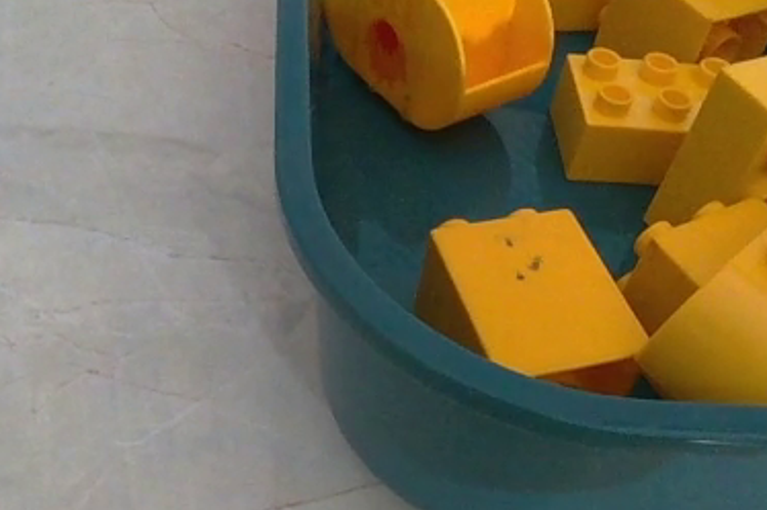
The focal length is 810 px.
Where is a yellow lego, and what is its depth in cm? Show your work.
Location: (519, 289)
Opposite edges: (425, 265), (629, 312)
Span in the image = √((629 − 425)² + (312 − 265)²) = 209 px
Physical span ≈ 4.1 cm
Depth = focal length × physical span / span in the image = 810 × 4.1 / 209 = 15.9 cm
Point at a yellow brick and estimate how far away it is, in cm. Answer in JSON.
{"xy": [692, 3], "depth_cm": 22.5}
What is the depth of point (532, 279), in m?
0.156
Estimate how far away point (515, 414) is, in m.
0.101
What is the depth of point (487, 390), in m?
0.101
